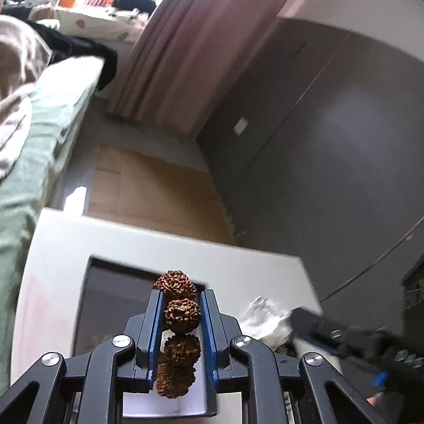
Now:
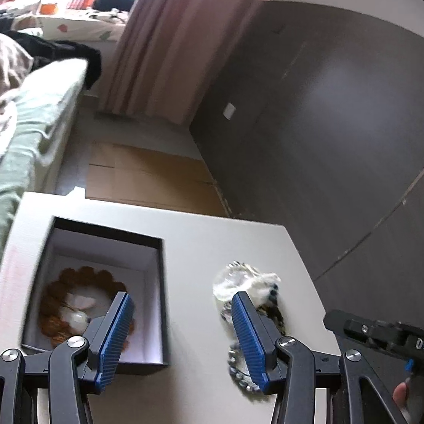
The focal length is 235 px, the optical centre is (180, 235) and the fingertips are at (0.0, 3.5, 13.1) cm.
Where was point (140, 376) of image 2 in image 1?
[169, 420]
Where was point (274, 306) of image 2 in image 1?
[290, 341]
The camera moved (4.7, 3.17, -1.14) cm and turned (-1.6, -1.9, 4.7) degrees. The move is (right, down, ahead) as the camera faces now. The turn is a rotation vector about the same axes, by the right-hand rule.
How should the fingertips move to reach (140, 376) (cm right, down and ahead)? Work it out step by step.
Match in image 1: (169, 420)
Lens distortion: too large to triangulate
Depth by eye ~ 18.0 cm
Right of the camera ~ -3.5 cm
Down from the camera ~ 12.5 cm
Offset = (right, down, depth) - fingertips = (-3.5, 12.5, 18.0) - (0.0, 3.5, 13.1) = (-3.5, 9.0, 4.9) cm
If I closed now, would that point be between the fingertips? no
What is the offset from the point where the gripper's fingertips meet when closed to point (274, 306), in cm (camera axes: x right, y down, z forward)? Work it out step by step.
Match in image 1: (290, 341)
Lens distortion: too large to triangulate
Depth by eye ~ 27.2 cm
Right of the camera ~ 12.0 cm
Down from the camera ~ 9.0 cm
Offset = (right, down, depth) - fingertips = (12.0, 9.0, 27.2) - (0.0, 3.5, 13.1) = (12.0, 5.5, 14.1) cm
If I closed now, would that point be between the fingertips? no
